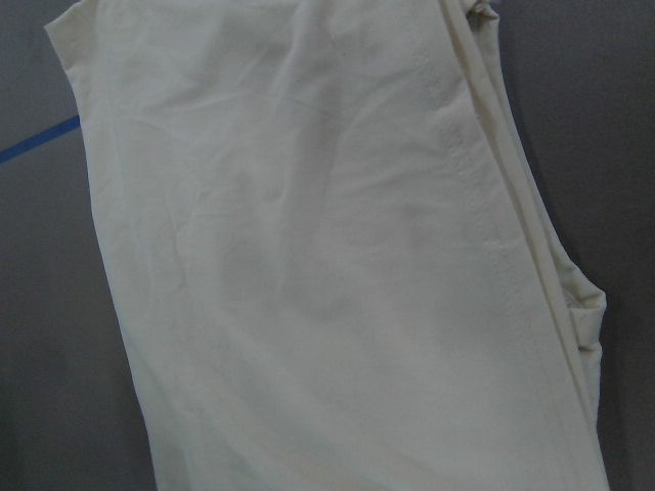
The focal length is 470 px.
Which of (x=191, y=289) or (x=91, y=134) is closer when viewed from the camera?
(x=191, y=289)

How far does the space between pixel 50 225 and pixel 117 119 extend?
111 mm

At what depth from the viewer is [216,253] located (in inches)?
12.25

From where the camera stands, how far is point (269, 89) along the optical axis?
29.5cm

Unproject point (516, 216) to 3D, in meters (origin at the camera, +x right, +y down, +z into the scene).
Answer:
(0.096, -0.014, 0.242)

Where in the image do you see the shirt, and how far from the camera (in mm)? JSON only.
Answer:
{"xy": [328, 266], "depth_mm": 282}

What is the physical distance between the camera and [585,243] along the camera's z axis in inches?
9.15

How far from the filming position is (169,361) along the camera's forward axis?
31.9 centimetres

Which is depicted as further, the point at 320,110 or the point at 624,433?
the point at 320,110

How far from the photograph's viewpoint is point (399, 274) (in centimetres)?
26.4

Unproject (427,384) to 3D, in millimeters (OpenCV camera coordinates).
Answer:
(54, 77, 258)

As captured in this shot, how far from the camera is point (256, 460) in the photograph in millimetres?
293

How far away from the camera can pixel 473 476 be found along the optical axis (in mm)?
247

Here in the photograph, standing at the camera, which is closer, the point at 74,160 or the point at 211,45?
the point at 211,45

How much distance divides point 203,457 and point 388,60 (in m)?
0.270

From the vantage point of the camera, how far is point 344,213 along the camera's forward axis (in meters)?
0.277

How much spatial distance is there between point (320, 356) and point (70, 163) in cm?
25.5

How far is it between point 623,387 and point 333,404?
15.1 cm
